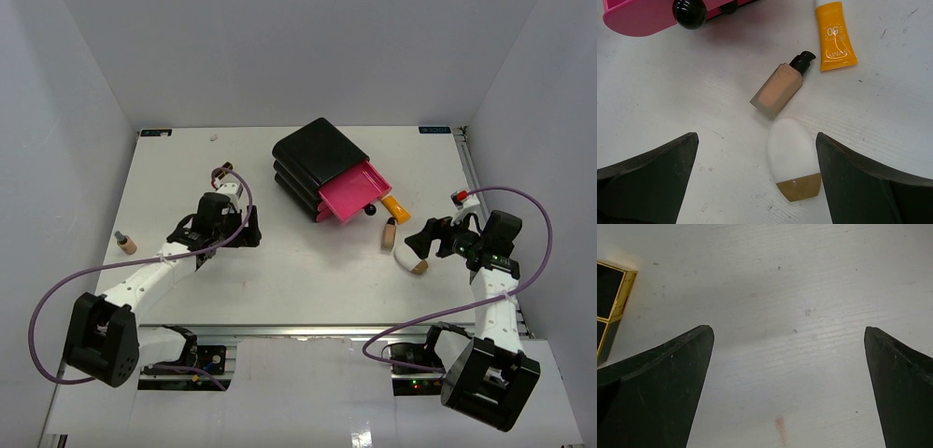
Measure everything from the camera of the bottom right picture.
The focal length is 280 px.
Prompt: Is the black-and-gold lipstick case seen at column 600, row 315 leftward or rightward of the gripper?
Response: left

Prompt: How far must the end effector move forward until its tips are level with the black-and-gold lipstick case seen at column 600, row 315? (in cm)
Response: about 2.9 cm

